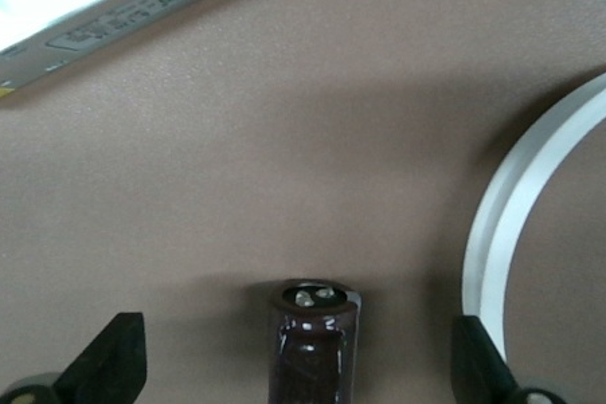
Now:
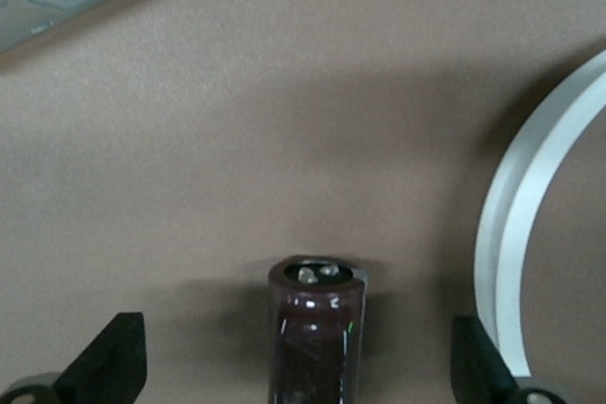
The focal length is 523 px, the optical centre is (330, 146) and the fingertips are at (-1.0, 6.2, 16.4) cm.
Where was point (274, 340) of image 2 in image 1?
[273, 358]
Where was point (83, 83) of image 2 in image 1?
[94, 117]
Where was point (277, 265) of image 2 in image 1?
[276, 284]
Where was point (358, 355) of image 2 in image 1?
[352, 370]
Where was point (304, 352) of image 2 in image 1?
[301, 372]
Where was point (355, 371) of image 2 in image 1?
[350, 384]
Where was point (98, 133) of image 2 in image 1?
[108, 163]
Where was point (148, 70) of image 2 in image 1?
[155, 105]
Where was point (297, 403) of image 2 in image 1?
out of view
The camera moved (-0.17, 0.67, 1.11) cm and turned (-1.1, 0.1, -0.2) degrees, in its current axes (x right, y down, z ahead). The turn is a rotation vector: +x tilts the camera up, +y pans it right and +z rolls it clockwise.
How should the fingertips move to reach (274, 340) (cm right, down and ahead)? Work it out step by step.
In image 1: (273, 358)
Lens distortion: small
Without the rotation = (273, 358) rotated by (1.1, -0.1, 0.2) degrees = (272, 346)
Parallax in y = 346 - 340 = 6 px, too small to triangulate
Depth ≈ 15.4 cm
Right of the camera = (x - centre x) * depth / focal length = (274 - 330) * 15.4 / 523 = -1.6 cm
Down from the camera = (y - centre y) * depth / focal length = (340 - 146) * 15.4 / 523 = 5.7 cm
From the fingertips = (right, down, depth) - fingertips = (-1.6, 5.7, 15.4) - (-1.0, 6.2, 16.4) = (-0.6, -0.5, -1.0) cm
Is that point where the fingertips would close? yes
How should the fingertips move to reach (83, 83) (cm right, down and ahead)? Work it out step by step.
In image 1: (94, 117)
Lens distortion: small
Without the rotation = (94, 117) rotated by (1.1, -0.1, 0.2) degrees = (93, 106)
Parallax in y = 106 - 83 = 23 px
Pixels from centre = 106 - 146 = -40 px
Depth = (focal length * move down - pixels from centre * move ahead) / parallax = (523 * 0.67 - (-40) * 1.11) / 23 = (350.41 - (-44.4)) / 23 = 394.81 / 23 = 17.2 cm
Right of the camera = (x - centre x) * depth / focal length = (83 - 330) * 17.2 / 523 = -8.1 cm
Down from the camera = (y - centre y) * depth / focal length = (83 - 146) * 17.2 / 523 = -2.1 cm
From the fingertips = (right, down, depth) - fingertips = (-8.1, -2.1, 17.2) - (-1.0, 6.2, 16.4) = (-7.1, -8.3, 0.8) cm
Is that point where the fingertips would close? no
